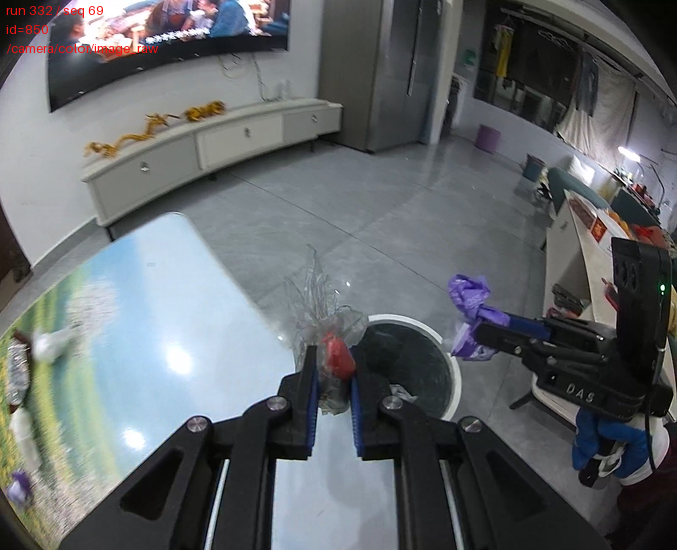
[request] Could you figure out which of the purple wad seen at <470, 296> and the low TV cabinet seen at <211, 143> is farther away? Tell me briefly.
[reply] The low TV cabinet is deeper.
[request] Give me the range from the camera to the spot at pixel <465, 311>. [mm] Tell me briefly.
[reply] Looks like 187 mm.
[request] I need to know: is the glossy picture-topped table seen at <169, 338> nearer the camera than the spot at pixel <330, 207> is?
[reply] yes
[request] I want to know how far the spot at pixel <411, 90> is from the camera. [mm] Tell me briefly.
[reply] Somewhere near 1663 mm.
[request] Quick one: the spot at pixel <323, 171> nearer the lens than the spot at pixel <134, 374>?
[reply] no
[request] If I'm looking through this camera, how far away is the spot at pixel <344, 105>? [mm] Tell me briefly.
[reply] 1688 mm from the camera.
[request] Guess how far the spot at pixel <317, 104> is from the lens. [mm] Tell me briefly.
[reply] Estimated at 1541 mm.
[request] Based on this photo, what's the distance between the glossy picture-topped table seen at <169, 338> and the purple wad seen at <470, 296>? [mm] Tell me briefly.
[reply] 269 mm
